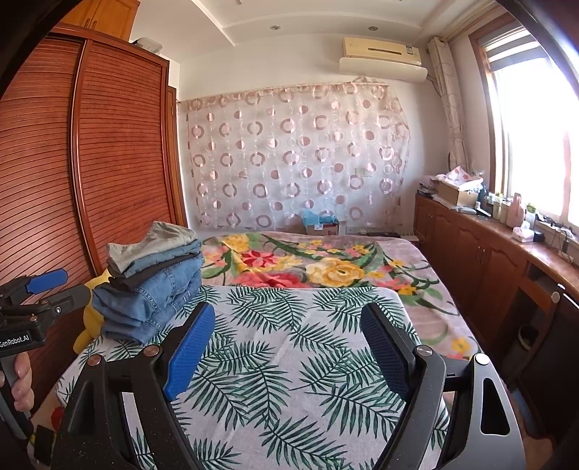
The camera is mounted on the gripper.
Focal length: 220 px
Question: The surface at (243, 417) is how far from the camera? [m] Number only.
Answer: 0.237

Question: The surface at (424, 316) is how far from the camera? [m] Number only.
Answer: 0.782

Question: The surface at (171, 366) is how far from the camera? [m] Number only.
Answer: 0.067

Question: The surface at (362, 409) is how far from the camera? [m] Number only.
Answer: 0.239

Question: The surface at (401, 218) is how far from the camera? [m] Number only.
Answer: 2.129

Question: The surface at (156, 87) is how far from the camera? [m] Number only.
Answer: 1.008

Question: Is the surface at (212, 160) less than 4 meters from the camera?
Answer: yes

Question: Let me check the distance from the surface at (171, 366) to the surface at (424, 316). [m] Number only.
Answer: 0.967

